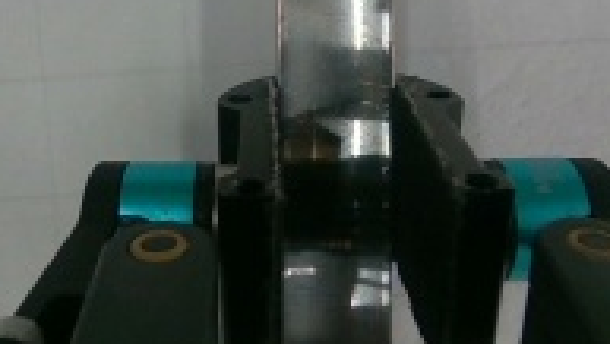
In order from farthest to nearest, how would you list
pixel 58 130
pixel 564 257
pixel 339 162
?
1. pixel 58 130
2. pixel 339 162
3. pixel 564 257

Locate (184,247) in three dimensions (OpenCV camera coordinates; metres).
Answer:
(-0.011, 0.007, 0.061)

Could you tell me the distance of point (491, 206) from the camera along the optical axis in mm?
69

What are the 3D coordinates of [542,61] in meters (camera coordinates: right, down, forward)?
(0.037, -0.017, 0.108)

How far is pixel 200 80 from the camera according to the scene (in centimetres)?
10.7

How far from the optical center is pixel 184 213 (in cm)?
7.2

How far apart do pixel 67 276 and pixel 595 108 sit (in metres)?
0.084

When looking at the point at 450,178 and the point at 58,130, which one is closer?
the point at 450,178

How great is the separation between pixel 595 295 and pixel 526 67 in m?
0.058

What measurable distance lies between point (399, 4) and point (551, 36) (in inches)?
0.95

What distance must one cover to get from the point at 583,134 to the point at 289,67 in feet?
0.169

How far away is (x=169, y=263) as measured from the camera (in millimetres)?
59

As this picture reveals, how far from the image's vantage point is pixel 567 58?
108 mm

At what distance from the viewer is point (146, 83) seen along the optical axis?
0.350ft

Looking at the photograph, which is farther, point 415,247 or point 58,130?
point 58,130

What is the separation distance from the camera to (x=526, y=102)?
0.357 feet

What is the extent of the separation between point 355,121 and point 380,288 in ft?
0.070

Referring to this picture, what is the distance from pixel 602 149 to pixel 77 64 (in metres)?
0.083

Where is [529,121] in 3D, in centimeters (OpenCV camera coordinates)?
(3.5, -0.8, 10.9)

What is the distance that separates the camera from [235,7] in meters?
0.105

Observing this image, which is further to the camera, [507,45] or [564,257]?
[507,45]

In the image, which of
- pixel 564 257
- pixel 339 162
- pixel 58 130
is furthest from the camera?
pixel 58 130

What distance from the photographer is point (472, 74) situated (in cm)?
10.8
